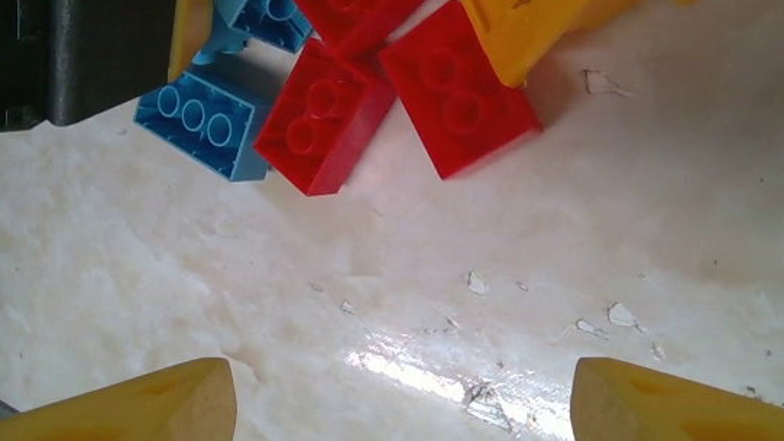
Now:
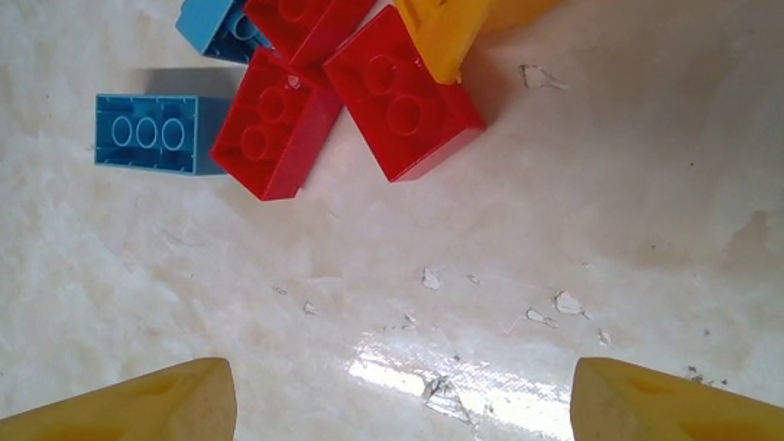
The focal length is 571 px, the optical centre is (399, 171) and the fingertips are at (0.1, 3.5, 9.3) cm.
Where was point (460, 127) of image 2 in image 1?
[520, 130]
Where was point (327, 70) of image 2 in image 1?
[383, 63]
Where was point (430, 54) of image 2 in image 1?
[500, 57]
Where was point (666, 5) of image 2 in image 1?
[742, 15]
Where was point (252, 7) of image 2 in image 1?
out of view
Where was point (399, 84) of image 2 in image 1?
[458, 81]
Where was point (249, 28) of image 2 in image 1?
[286, 8]
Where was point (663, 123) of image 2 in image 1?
[733, 136]
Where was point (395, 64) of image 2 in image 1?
[455, 60]
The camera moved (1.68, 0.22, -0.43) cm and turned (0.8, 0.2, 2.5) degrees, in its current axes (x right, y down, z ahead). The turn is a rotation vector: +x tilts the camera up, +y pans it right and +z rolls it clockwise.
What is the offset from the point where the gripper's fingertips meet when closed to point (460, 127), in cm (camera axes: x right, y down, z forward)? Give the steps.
Same point in image 1: (520, 130)
Lens distortion: small
Corrected for the turn = (520, 130) rotated by (-0.8, -0.2, -2.5) degrees = (516, 133)
Disparity in x = 516 − 460 = 56 px
Pixels from centre = 516 − 399 = 117 px
Depth = (focal length × move right − pixels from centre × move ahead) / disparity = (571 × 1.68 − 117 × (-0.43)) / 56 = (959.28 − (-50.31)) / 56 = 1009.59 / 56 = 18.0 cm
Right of the camera = (x − centre x) × depth / focal length = (460 − 399) × 18.0 / 571 = 1.9 cm
Down from the camera = (y − centre y) × depth / focal length = (127 − 171) × 18.0 / 571 = -1.4 cm
From the fingertips = (right, down, depth) − fingertips = (1.9, -1.4, 18.0) − (0.1, 3.5, 9.3) = (1.8, -4.9, 8.7) cm
Between the fingers? no
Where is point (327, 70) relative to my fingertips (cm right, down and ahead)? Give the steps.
Same point in image 1: (383, 63)
Lens distortion: small
Corrected for the turn = (383, 63) rotated by (-0.8, -0.2, -2.5) degrees = (377, 72)
Disparity in x = 377 − 327 = 50 px
Pixels from centre = 377 − 399 = -22 px
Depth = (focal length × move right − pixels from centre × move ahead) / disparity = (571 × 1.68 − (-22) × (-0.43)) / 50 = (959.28 − 9.46) / 50 = 949.82 / 50 = 19.0 cm
Right of the camera = (x − centre x) × depth / focal length = (327 − 399) × 19.0 / 571 = -2.4 cm
Down from the camera = (y − centre y) × depth / focal length = (70 − 171) × 19.0 / 571 = -3.4 cm
From the fingertips = (right, down, depth) − fingertips = (-2.4, -3.4, 19.0) − (0.1, 3.5, 9.3) = (-2.5, -6.9, 9.7) cm
Between the fingers? no
